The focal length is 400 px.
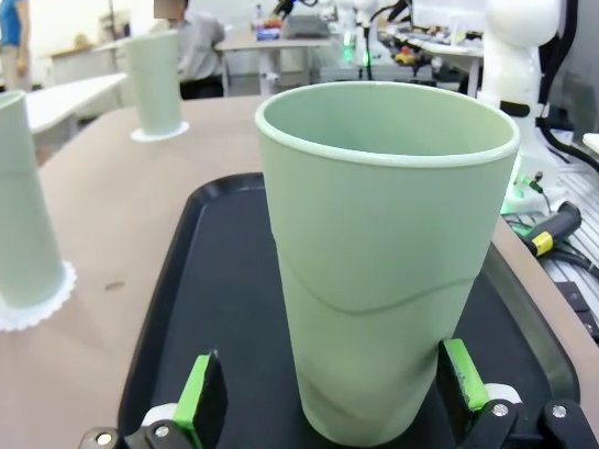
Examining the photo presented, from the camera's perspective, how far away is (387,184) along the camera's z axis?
0.092 m

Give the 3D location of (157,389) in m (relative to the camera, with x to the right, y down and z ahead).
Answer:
(-0.084, 0.098, 0.214)

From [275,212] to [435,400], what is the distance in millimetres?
155

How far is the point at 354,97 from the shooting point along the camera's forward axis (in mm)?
157

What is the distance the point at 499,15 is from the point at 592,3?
323.4 cm

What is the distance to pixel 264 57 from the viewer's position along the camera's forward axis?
1.874 meters

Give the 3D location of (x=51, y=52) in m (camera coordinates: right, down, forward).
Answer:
(-2.723, -1.868, 3.484)

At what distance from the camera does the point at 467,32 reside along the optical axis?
1.824 m

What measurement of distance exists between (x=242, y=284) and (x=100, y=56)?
142.28 inches

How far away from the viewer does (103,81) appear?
1.168 metres

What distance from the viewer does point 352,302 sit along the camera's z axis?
0.118 meters

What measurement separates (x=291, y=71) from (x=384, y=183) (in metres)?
3.471

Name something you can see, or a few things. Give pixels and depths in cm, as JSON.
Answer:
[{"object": "cup", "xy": [386, 260], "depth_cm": 10.5}]

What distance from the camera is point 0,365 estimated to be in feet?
0.715

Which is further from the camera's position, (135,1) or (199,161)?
(135,1)

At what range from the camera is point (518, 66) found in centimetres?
55.5

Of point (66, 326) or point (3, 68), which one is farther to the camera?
point (3, 68)

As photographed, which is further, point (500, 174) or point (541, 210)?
point (541, 210)
